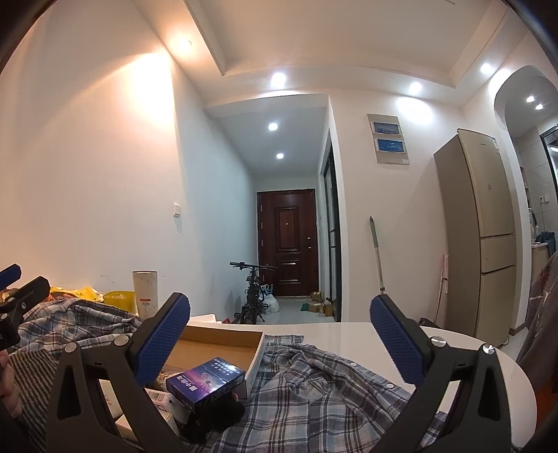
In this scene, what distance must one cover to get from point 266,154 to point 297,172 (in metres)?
1.007

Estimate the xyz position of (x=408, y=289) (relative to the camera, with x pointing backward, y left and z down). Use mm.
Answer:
(-1425, -1034, 449)

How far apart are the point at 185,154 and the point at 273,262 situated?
3.050 m

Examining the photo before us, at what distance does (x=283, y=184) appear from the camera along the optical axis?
14.293 ft

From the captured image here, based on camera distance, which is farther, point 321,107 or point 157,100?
point 321,107

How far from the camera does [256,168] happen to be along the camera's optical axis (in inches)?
149.70

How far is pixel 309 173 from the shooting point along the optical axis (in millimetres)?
4035

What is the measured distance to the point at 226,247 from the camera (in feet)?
8.360

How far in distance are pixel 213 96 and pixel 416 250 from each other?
7.612 feet

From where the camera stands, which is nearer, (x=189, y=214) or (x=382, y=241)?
(x=382, y=241)

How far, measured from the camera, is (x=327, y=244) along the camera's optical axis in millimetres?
3330

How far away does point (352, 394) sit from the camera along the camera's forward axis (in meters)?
0.217

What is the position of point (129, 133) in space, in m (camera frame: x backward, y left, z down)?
(-0.896, 0.833, -0.556)

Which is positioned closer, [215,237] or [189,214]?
[189,214]

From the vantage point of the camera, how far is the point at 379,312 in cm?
9.1

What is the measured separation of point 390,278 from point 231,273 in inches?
75.00

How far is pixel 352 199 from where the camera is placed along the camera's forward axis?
1562mm
